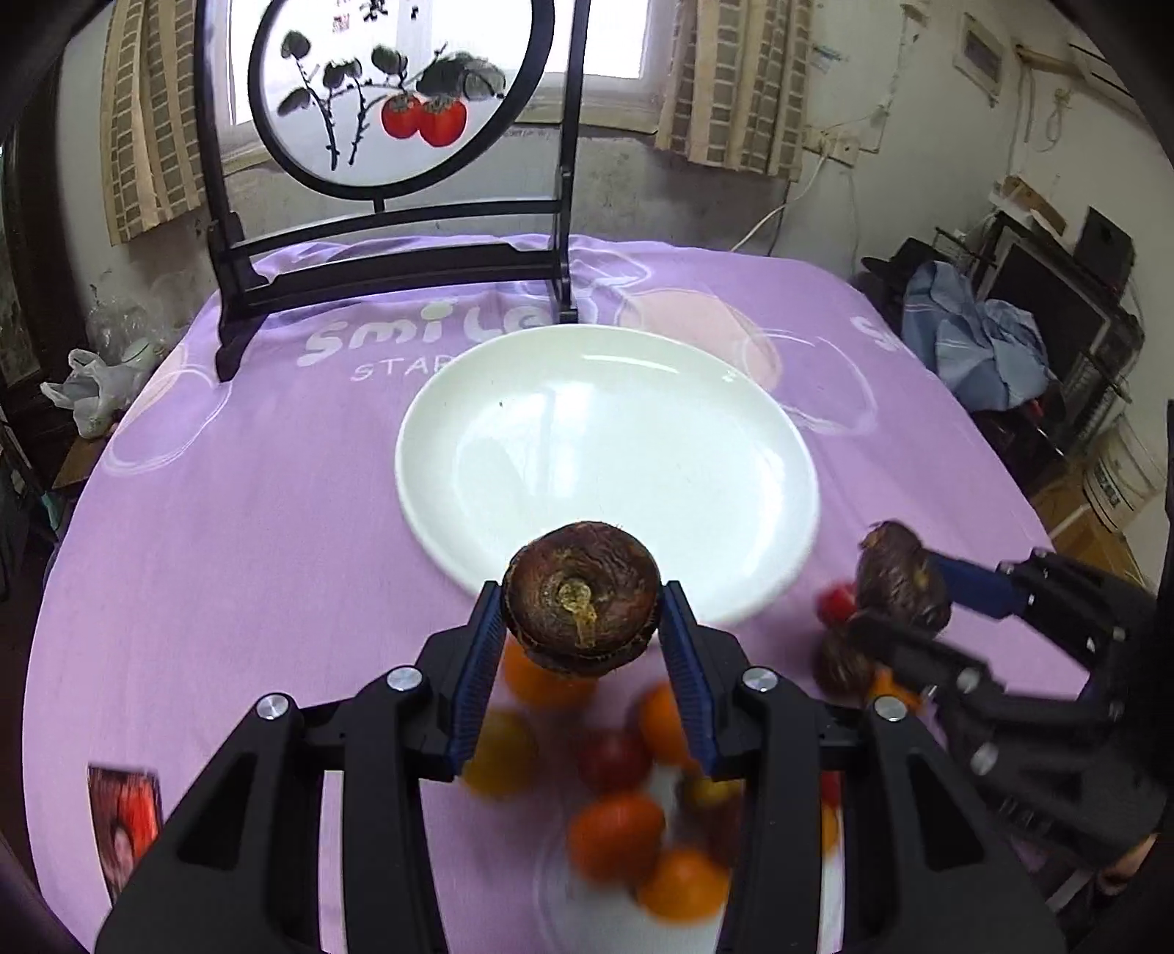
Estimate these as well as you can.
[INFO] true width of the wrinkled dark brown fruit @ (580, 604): 4.0 centimeters.
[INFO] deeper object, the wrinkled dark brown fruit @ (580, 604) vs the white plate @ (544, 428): The white plate.
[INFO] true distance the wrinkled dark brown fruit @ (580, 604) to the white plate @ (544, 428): 20.6 centimeters.
